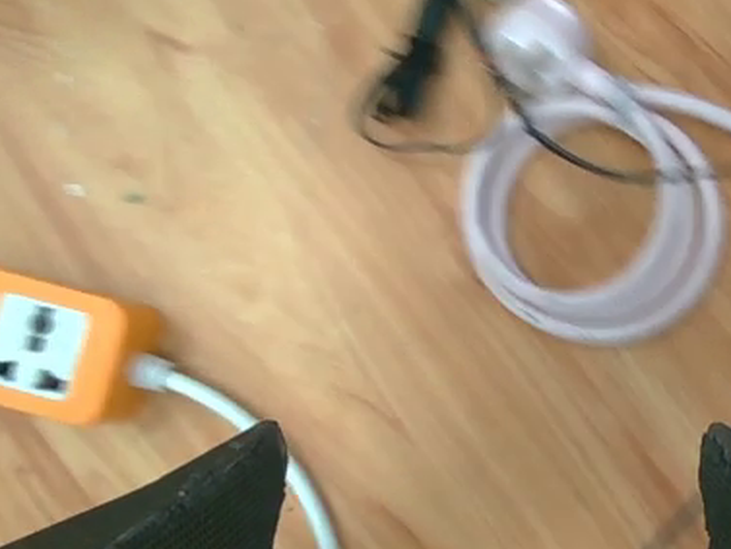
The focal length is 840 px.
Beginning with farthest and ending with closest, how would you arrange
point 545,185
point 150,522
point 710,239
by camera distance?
1. point 545,185
2. point 710,239
3. point 150,522

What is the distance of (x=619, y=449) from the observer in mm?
314

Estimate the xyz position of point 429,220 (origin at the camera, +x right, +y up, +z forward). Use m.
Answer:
(0.027, 0.022, 0.342)

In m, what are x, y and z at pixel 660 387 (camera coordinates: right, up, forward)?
(0.116, -0.044, 0.313)

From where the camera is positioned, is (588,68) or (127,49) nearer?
(588,68)

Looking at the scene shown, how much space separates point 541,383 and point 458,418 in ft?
0.118

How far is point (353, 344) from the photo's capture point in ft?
1.120

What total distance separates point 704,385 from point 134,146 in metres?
0.252

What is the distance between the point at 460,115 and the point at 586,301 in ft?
0.305

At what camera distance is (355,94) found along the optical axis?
35.6 centimetres

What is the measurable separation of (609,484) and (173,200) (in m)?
0.211

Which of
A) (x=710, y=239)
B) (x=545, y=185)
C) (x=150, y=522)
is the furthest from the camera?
(x=545, y=185)

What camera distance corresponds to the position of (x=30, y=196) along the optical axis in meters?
0.378

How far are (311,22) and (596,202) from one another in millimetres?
140

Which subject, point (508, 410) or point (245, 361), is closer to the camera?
point (508, 410)

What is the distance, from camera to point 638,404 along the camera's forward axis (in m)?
0.314

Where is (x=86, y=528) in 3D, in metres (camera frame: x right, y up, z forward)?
(-0.032, -0.030, 0.102)

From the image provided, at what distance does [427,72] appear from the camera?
1.118ft

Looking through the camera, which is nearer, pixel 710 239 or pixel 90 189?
pixel 710 239

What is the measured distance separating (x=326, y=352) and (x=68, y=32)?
0.571 ft

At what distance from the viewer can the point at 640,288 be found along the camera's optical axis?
31.2 cm

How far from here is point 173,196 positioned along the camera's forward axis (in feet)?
1.199

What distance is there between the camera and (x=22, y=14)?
0.390m
